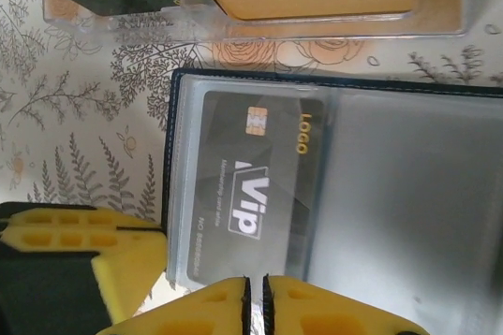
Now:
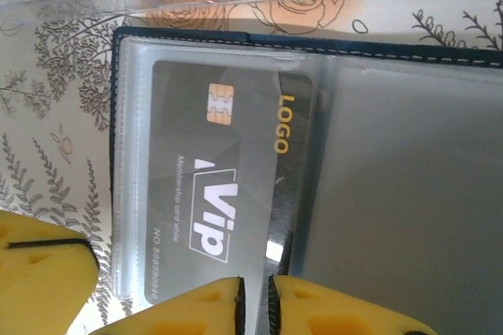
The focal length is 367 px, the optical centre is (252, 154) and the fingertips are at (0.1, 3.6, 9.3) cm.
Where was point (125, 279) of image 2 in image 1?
[171, 260]
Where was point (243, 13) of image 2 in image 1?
[288, 48]
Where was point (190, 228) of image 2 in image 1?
[230, 214]
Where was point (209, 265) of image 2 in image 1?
[244, 242]
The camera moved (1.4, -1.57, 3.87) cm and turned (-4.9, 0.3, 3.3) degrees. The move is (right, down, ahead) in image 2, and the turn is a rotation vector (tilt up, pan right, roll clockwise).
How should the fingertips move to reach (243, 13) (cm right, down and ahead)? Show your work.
Same point in image 1: (288, 48)
Lens distortion: small
Without the rotation = (288, 48) rotated by (4.9, -0.3, -3.3) degrees = (280, 11)
Parallax in x = 280 - 243 = 37 px
Pixels from centre = 280 - 252 = 28 px
Depth = (focal length · move right - pixels from centre · move ahead) / parallax = (367 · 1.4 - 28 · 3.87) / 37 = (513.8 - 108.36) / 37 = 405.44 / 37 = 11.0 cm
Right of the camera = (x - centre x) · depth / focal length = (243 - 252) · 11.0 / 367 = -0.3 cm
Down from the camera = (y - centre y) · depth / focal length = (13 - 154) · 11.0 / 367 = -4.2 cm
From the fingertips = (right, down, depth) - fingertips = (-0.3, -4.2, 11.0) - (0.1, 3.6, 9.3) = (-0.4, -7.8, 1.7) cm
If I closed now, would that point be between the fingertips? no
